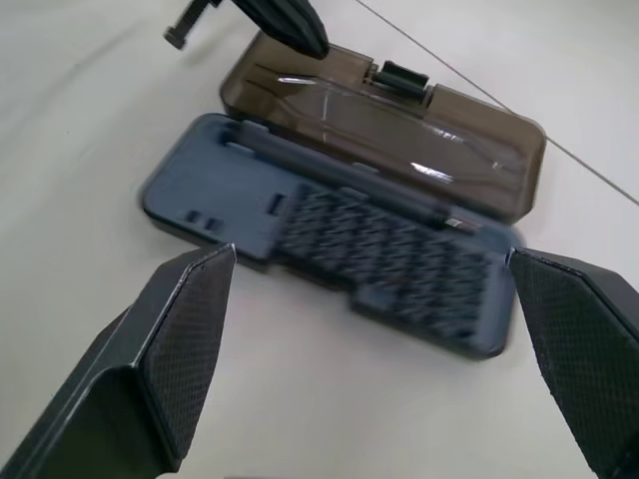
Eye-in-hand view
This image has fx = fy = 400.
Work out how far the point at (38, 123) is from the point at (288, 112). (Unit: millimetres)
Around 154 millimeters.
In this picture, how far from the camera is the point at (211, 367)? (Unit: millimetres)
It's about 83 millimeters away.
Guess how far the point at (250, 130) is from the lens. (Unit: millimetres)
About 238 millimeters from the camera.
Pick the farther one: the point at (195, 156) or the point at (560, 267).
the point at (195, 156)
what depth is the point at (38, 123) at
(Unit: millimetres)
The point at (38, 123) sits about 241 millimeters away.
